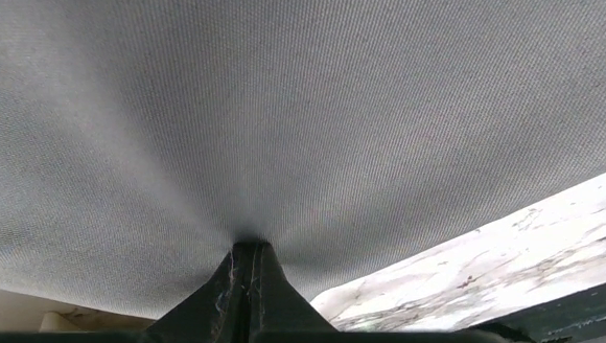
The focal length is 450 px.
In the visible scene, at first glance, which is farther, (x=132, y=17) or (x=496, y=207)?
(x=496, y=207)

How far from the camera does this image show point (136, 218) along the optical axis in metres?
0.123

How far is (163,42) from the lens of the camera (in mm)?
86

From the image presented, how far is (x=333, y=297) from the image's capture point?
0.208 m

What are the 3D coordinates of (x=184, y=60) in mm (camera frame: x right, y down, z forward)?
(-24, -22, 90)

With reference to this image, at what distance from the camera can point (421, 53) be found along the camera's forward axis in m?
0.096

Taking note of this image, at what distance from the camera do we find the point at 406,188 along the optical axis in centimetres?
12.6

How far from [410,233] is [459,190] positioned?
0.84 inches

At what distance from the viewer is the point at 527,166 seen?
0.124 meters

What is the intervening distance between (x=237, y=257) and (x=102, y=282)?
5.5cm

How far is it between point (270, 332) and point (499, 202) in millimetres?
118

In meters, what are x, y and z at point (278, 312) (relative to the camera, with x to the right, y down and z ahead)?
(-0.005, 0.027, 0.086)

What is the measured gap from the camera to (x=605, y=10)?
3.69 inches

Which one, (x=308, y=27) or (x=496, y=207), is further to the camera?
(x=496, y=207)

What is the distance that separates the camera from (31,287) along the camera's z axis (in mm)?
140

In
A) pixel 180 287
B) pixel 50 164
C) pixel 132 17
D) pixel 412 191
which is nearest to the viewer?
pixel 132 17

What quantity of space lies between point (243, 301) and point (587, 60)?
0.090 metres

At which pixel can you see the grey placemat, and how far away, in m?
[246,96], 0.098 m
